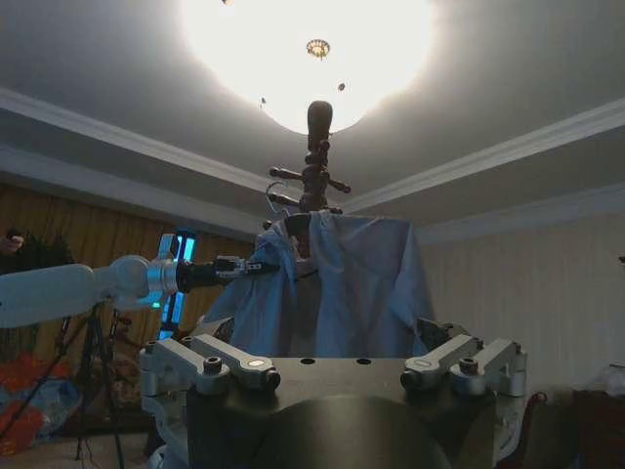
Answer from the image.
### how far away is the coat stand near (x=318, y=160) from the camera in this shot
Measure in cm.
117.5 centimeters

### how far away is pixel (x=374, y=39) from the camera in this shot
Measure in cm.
206.5 centimeters

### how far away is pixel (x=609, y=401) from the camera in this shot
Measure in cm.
247.5 centimeters

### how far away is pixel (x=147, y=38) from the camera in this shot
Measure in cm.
225.9 centimeters

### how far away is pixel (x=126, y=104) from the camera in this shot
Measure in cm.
297.4 centimeters

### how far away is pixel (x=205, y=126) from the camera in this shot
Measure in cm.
318.3 centimeters

